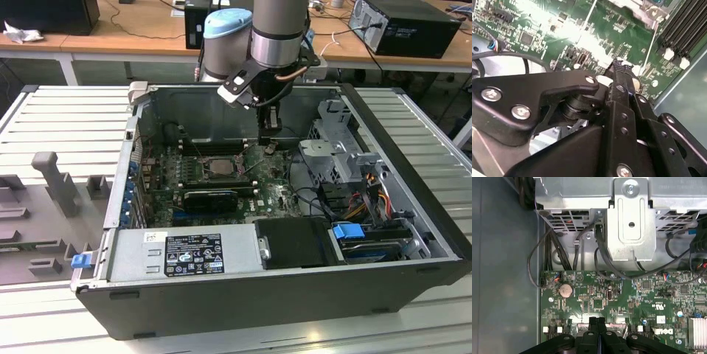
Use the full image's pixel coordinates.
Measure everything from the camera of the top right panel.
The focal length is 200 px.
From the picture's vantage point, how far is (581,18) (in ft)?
0.645

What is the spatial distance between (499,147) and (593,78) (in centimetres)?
6.7

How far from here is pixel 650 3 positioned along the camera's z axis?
7.02 inches

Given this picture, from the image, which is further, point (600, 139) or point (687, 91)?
point (687, 91)

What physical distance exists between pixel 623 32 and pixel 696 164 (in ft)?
0.467

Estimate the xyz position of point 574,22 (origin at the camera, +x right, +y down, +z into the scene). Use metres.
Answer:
(-0.014, -0.064, 0.199)

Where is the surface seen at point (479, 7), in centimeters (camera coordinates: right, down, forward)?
(-10.3, -7.6, 19.8)

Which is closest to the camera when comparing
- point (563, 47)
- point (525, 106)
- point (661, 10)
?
point (525, 106)

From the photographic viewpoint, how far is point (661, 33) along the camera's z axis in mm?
198

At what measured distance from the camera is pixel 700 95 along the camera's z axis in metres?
0.181

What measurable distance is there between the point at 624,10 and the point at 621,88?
94mm

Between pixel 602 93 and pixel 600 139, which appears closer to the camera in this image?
pixel 600 139

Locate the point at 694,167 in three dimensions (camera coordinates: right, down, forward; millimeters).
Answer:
(51, 38, 94)

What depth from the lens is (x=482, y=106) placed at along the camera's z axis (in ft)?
0.219

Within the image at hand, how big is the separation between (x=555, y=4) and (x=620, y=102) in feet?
0.415

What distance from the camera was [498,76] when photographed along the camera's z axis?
0.266 ft

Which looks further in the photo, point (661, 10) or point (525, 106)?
point (661, 10)

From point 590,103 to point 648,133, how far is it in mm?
35

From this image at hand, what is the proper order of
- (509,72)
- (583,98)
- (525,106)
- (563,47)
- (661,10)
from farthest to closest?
(509,72) > (563,47) > (661,10) > (583,98) > (525,106)

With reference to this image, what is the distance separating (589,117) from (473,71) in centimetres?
20.2

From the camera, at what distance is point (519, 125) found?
6.7 centimetres

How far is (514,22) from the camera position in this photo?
0.203m

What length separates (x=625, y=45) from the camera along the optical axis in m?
0.209
